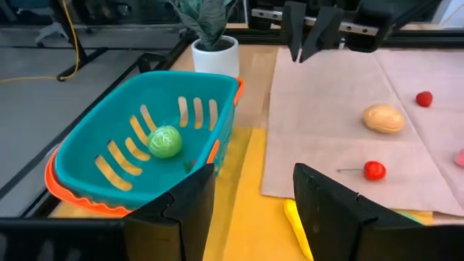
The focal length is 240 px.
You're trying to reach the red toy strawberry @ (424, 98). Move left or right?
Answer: right
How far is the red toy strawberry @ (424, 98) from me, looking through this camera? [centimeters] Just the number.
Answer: 39.9
